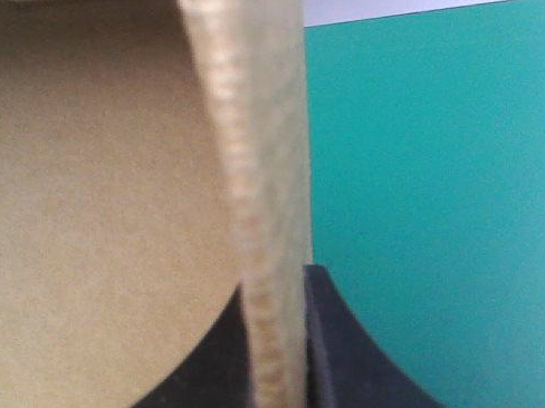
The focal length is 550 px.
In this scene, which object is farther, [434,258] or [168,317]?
[434,258]

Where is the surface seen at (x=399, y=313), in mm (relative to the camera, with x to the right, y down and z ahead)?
(107, 92, 474)

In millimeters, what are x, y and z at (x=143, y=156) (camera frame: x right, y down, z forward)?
(-46, -17, 198)

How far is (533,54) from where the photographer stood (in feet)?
1.70

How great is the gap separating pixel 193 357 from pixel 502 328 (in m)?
0.39

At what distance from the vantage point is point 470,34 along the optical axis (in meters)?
0.58

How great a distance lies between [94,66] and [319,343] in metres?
0.15

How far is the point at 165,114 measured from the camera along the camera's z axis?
196mm

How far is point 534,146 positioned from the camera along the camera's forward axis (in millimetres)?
473

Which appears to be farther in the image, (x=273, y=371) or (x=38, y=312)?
(x=38, y=312)

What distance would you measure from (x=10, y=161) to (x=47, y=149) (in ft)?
0.05

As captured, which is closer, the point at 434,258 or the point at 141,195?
the point at 141,195

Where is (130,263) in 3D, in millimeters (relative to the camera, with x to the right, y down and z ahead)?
(-51, 21, 201)

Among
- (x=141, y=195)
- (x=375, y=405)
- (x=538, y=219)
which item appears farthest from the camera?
(x=538, y=219)

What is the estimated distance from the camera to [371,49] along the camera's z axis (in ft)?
2.19

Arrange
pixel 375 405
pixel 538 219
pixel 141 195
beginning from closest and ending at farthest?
pixel 375 405 → pixel 141 195 → pixel 538 219

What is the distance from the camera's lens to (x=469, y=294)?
446 mm

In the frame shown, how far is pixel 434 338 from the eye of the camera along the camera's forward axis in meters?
0.45

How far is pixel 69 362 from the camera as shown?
0.679 feet

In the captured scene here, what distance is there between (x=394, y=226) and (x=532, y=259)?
0.12 m

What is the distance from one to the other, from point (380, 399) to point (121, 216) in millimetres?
146

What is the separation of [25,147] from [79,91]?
0.096 feet

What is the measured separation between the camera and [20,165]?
0.672 ft
